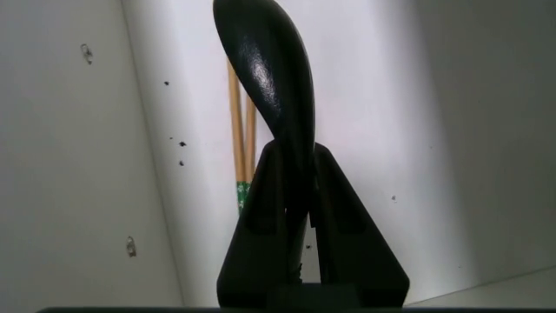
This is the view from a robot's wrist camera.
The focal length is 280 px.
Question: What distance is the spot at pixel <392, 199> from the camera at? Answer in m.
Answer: 0.204

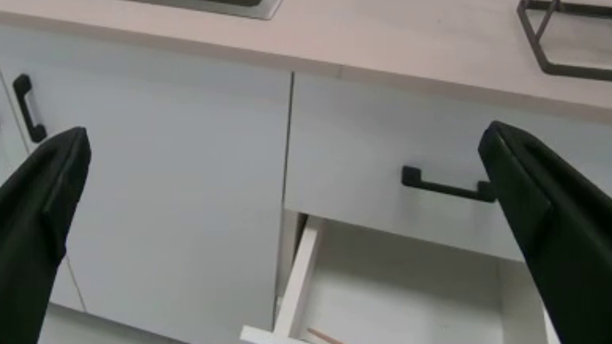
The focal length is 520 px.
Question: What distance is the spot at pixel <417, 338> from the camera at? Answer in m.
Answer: 0.758

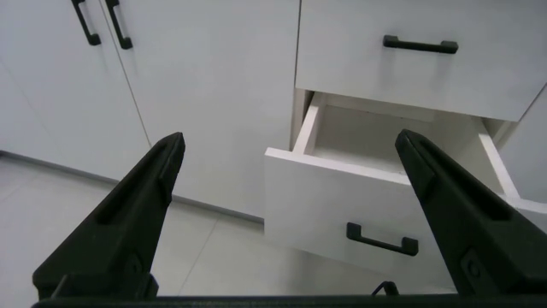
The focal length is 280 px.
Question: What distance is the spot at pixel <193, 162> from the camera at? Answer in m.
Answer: 0.732

